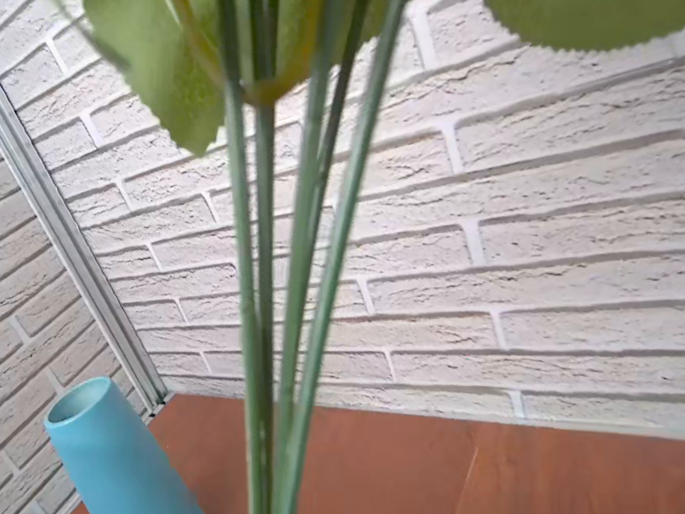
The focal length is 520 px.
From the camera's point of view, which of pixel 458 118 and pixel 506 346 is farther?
pixel 506 346

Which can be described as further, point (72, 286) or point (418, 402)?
point (72, 286)

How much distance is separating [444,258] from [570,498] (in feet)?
0.727

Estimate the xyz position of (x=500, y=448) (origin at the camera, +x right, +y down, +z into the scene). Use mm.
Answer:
(154, 179, 547)

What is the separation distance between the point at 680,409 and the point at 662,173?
0.678 feet

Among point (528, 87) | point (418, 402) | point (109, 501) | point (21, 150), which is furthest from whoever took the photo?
point (21, 150)

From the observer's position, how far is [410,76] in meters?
0.453

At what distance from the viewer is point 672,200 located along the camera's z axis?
16.95 inches

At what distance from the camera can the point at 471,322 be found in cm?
54.5

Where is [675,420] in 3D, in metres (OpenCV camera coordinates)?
(0.291, 0.137, 0.509)

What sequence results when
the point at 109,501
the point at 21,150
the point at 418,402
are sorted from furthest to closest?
the point at 21,150 > the point at 418,402 > the point at 109,501

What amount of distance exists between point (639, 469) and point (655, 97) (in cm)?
28.6

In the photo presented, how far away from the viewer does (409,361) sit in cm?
60.1

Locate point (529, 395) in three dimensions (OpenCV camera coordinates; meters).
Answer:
(0.183, 0.131, 0.556)

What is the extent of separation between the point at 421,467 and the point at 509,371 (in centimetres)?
12.9

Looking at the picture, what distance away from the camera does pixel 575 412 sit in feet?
1.787

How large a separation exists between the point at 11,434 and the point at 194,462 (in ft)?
0.945

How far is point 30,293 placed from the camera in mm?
758

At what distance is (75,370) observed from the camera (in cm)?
80.8

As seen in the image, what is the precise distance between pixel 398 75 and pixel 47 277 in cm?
64.0

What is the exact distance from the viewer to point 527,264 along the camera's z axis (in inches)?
19.49

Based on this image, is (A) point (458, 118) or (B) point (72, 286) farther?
(B) point (72, 286)

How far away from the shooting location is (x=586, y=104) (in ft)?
1.375
